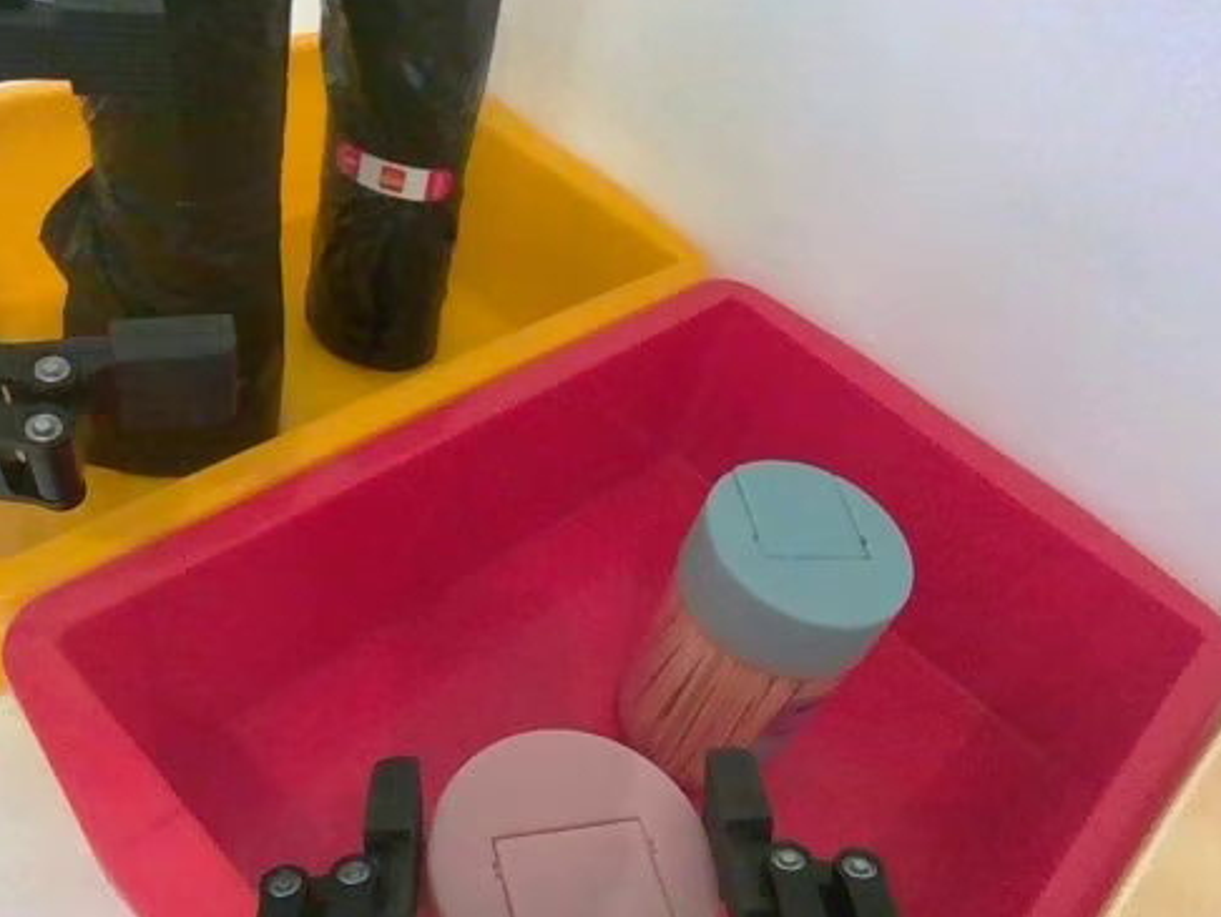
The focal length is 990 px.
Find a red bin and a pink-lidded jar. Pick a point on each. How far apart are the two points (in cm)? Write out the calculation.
Red bin: at (219, 604), depth ~ 21.4 cm
Pink-lidded jar: at (556, 890), depth ~ 14.5 cm
Offset in the image plane ~ 8.1 cm
Depth offset = 21.4 - 14.5 = 6.9 cm
Straight-line distance = sqrt(offset in the image plane**2 + depth offset**2) = sqrt(8.1**2 + 6.9**2) = 10.6 cm
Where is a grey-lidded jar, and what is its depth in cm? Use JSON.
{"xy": [782, 589], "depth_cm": 20.8}
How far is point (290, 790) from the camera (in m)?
0.246
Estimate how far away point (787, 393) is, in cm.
29.7
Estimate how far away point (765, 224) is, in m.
0.307
